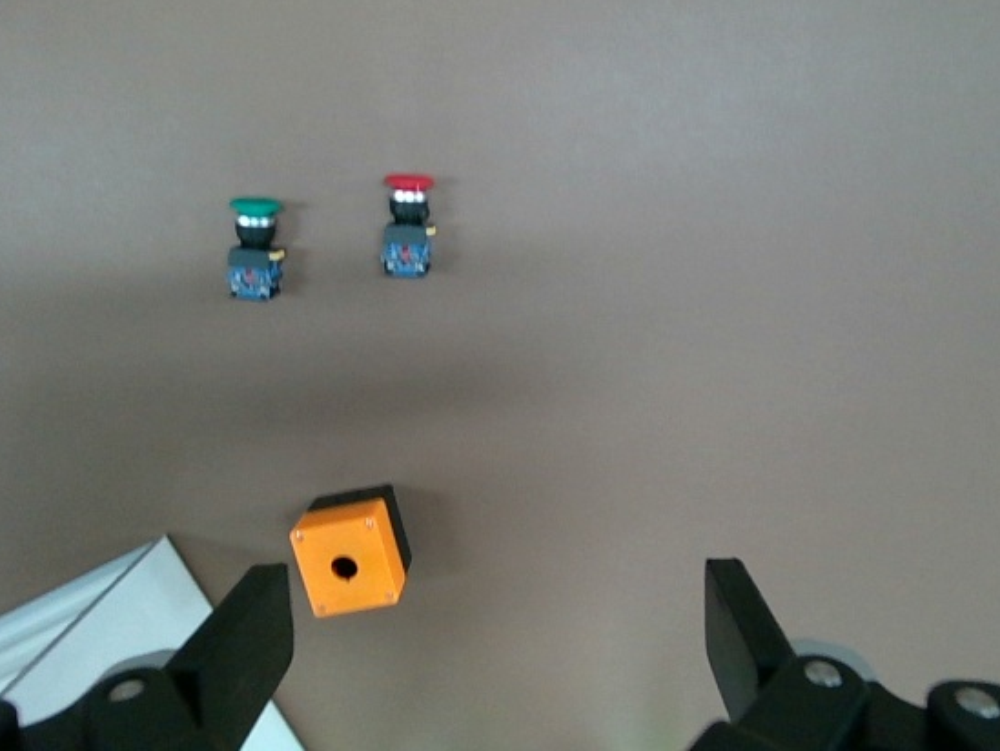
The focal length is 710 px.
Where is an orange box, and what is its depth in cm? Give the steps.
Location: (348, 540)
Edge pixels: (337, 495), (365, 608)
Size in pixels = sqrt((365 - 337)^2 + (608 - 495)^2) = 116 px
Physical size ≈ 9.7 cm
Distance = focal length * physical size / size in pixels = 710 * 9.7 / 116 = 59.4 cm
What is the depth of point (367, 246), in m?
0.576
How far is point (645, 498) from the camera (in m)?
0.619
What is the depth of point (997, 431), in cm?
60.1
